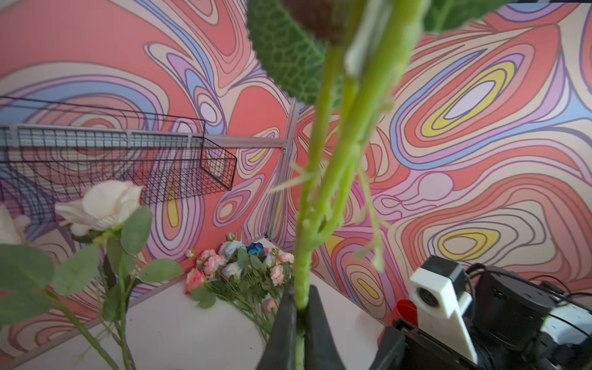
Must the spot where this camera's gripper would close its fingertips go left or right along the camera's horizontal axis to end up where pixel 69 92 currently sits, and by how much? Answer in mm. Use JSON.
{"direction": "left", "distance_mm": 434}

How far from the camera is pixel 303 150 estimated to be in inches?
35.70

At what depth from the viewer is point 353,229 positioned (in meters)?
0.811

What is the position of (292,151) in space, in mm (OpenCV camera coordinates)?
(-25, -129, 938)

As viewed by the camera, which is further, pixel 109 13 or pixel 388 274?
pixel 388 274

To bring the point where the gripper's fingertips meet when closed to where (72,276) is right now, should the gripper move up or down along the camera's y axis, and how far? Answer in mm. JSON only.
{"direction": "down", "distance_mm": 46}

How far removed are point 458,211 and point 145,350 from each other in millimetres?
906

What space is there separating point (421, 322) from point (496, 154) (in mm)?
558

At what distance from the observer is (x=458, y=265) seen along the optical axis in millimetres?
193

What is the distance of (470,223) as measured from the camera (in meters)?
0.605

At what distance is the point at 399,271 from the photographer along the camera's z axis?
2.412 feet

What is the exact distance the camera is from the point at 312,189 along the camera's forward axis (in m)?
0.073

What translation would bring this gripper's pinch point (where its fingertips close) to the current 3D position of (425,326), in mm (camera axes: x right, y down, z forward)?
(139, 96, 130)

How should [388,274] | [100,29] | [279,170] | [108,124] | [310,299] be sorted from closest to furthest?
[310,299] → [100,29] → [108,124] → [388,274] → [279,170]

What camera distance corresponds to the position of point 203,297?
644 millimetres

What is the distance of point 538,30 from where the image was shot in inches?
19.04

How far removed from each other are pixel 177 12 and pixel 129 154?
1.100 ft

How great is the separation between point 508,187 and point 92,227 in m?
0.861

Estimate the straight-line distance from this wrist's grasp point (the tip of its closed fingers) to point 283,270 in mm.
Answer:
700

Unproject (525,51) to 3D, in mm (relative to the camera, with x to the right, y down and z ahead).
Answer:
(552, -294, 499)

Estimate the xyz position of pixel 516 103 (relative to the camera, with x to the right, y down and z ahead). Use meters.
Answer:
(0.551, -0.184, 0.519)

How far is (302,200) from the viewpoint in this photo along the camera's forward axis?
0.247ft

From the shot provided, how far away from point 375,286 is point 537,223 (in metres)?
0.494

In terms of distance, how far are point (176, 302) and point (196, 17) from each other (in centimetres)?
74.3

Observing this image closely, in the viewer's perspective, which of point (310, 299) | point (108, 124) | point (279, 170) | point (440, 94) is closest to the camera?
point (310, 299)

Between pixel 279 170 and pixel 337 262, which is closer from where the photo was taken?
pixel 337 262
